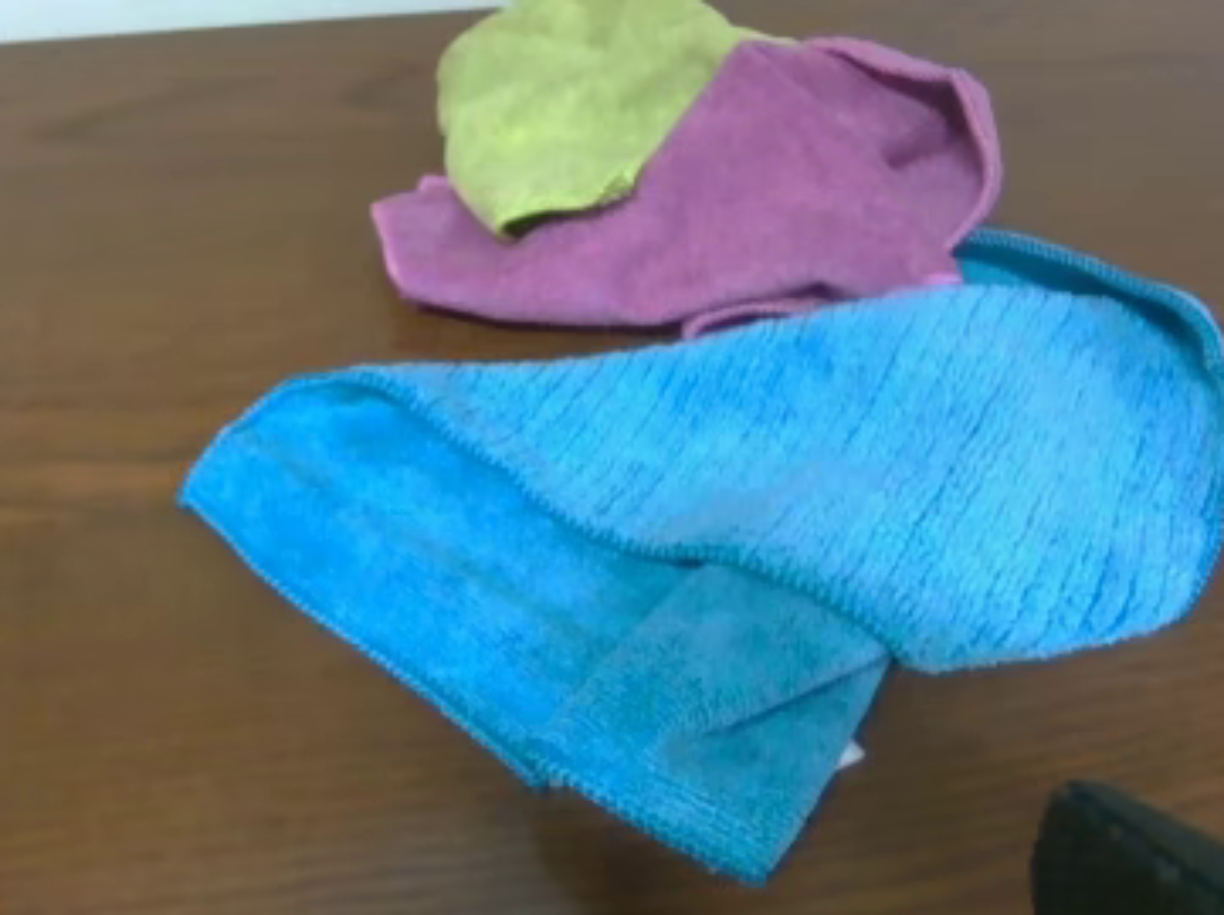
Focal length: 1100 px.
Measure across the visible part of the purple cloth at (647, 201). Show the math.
Physical size ≈ 21.4 cm
Endpoints: (384, 252), (994, 135)
Size in pixels = √((994 - 384)² + (252 - 135)²) = 621 px
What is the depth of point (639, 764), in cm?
24.4
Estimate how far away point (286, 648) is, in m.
0.283
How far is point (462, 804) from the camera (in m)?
0.250
